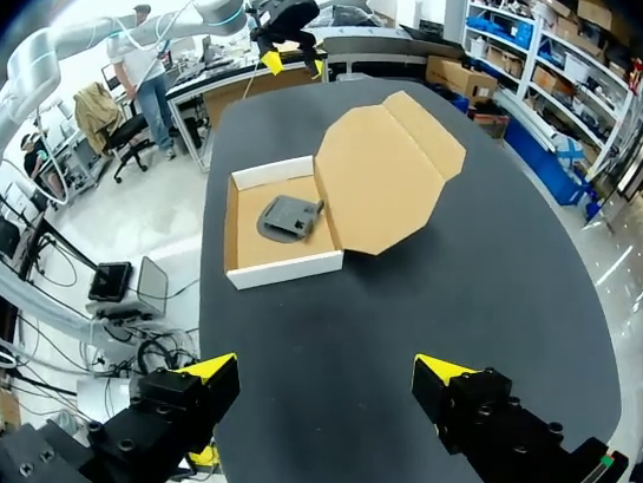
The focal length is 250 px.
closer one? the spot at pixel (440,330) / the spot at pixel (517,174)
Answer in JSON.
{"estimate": "spot at pixel (440,330)"}
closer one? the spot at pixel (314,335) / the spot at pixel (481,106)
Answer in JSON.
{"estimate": "spot at pixel (314,335)"}
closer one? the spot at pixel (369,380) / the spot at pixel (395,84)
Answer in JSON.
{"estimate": "spot at pixel (369,380)"}
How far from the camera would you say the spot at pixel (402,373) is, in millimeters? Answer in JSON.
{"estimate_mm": 245}
